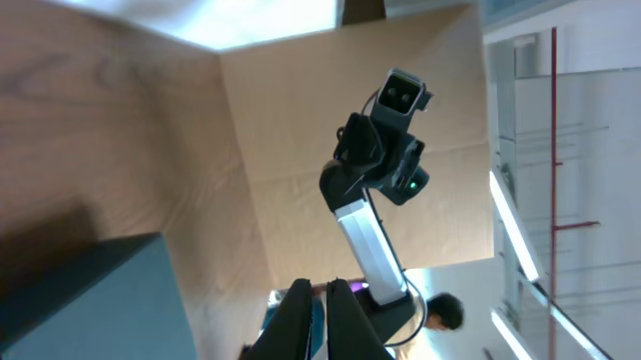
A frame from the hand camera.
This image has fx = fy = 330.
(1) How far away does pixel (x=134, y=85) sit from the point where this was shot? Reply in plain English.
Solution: I'd say 531 mm.
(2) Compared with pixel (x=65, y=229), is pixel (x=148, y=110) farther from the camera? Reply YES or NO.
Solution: YES
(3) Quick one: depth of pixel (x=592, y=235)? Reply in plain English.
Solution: I'd say 3202 mm.
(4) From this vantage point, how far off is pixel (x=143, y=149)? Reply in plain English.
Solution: Close to 531 mm.
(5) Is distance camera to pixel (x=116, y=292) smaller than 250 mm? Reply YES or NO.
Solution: NO
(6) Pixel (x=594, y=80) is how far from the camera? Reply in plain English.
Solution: 2843 mm, roughly.
